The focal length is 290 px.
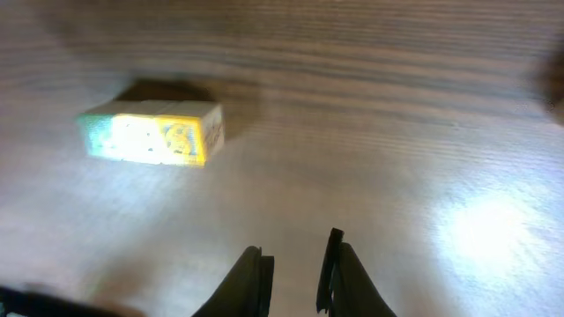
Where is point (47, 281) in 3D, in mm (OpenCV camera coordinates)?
(-317, 168, 386)

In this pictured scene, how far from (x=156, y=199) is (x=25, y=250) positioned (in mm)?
251

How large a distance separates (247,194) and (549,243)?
0.206 metres

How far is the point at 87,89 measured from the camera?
22.0 cm

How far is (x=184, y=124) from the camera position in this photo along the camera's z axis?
6.88 inches

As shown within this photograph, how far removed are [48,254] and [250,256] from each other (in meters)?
0.400

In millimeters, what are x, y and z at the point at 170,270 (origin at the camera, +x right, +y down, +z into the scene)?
(-116, 120, 303)

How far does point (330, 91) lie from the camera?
0.173 metres

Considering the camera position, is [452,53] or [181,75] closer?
[452,53]

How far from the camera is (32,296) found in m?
0.420

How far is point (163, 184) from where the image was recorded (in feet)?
0.807

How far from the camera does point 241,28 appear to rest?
0.170 m

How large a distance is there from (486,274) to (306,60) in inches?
7.83

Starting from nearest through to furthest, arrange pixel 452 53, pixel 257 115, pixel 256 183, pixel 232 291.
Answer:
pixel 232 291 → pixel 452 53 → pixel 257 115 → pixel 256 183

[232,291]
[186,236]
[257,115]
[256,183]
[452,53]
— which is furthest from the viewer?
[186,236]

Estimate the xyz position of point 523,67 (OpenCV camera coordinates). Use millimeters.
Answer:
(123, -46, 143)

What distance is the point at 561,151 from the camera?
0.156 meters

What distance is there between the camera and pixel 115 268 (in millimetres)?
328

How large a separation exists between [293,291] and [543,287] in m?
0.187

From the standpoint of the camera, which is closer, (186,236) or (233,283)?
(233,283)

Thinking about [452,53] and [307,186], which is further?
[307,186]

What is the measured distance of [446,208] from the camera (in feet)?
0.620

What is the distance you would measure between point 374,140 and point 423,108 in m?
0.033
